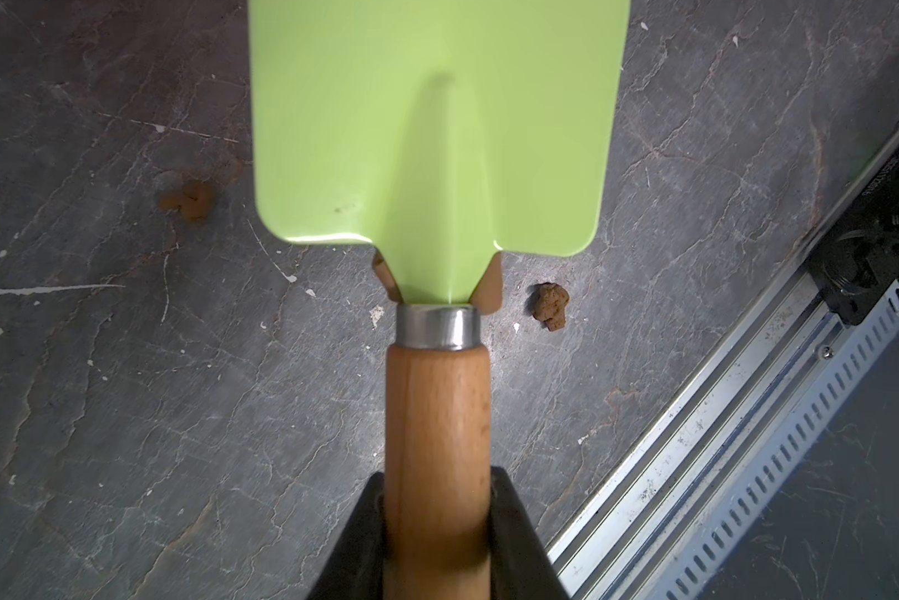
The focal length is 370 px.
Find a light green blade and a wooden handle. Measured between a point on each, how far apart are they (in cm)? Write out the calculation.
Light green blade: pixel (436, 80), depth: about 7.0 cm
Wooden handle: pixel (436, 490), depth: about 6.7 cm
Offset in the image plane: about 7.1 cm
Depth offset = 7.0 - 6.7 = 0.3 cm
Total distance = sqrt(offset in the image plane^2 + depth offset^2) = sqrt(7.1^2 + 0.3^2) = 7.1 cm
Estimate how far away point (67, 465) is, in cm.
18.7
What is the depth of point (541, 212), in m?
0.080
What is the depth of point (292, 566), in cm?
21.6
